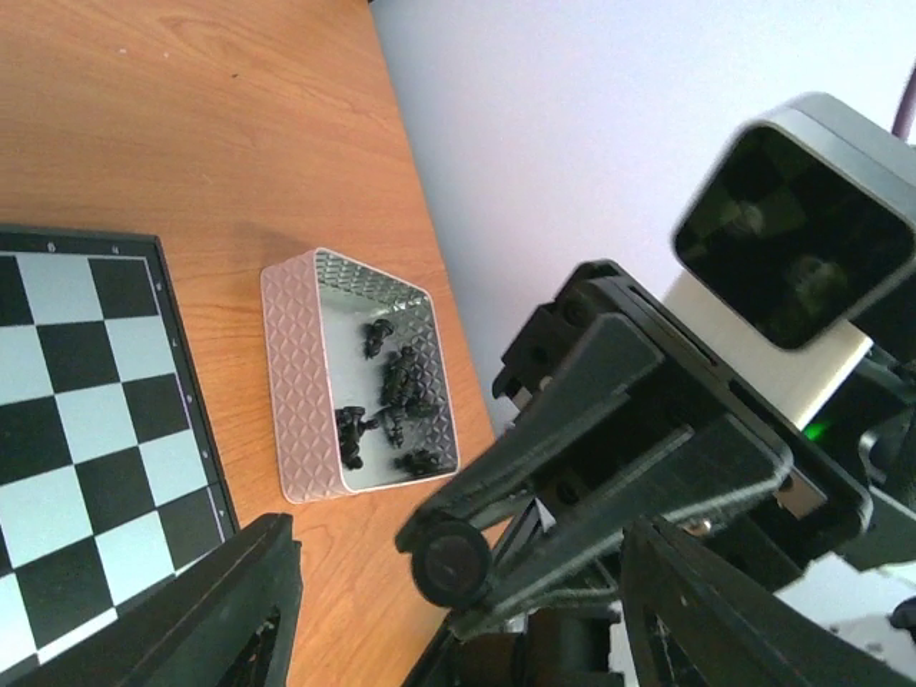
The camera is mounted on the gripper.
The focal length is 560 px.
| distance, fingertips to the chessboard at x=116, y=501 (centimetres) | 22.6 |
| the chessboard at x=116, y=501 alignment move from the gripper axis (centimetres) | 15.7 to the left, 10.0 down |
